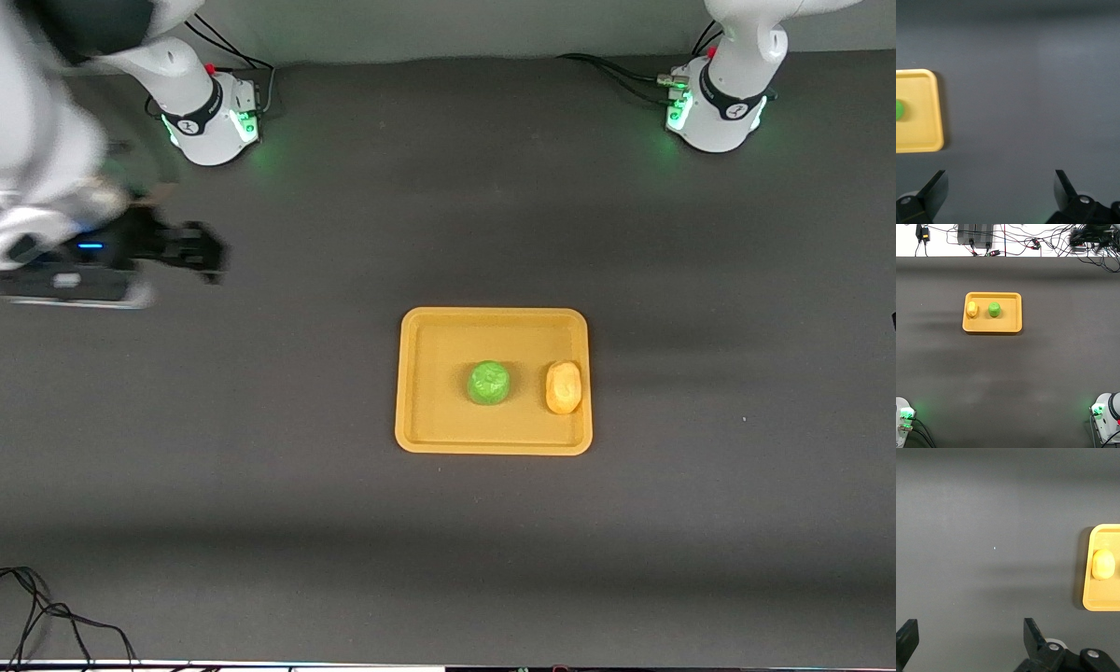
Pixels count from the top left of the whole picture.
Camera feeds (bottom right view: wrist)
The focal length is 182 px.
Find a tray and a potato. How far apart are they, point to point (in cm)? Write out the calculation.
Tray: pixel (1093, 602), depth ≈ 57.0 cm
Potato: pixel (1102, 564), depth ≈ 50.3 cm
Gap across the image ≈ 12.2 cm
Depth gap = 57.0 - 50.3 = 6.7 cm
Distance = √(gap across the image² + depth gap²) = √(12.2² + 6.7²) = 13.9 cm
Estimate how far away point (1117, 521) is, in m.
0.53
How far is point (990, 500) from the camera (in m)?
0.52
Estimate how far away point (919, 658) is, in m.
0.61
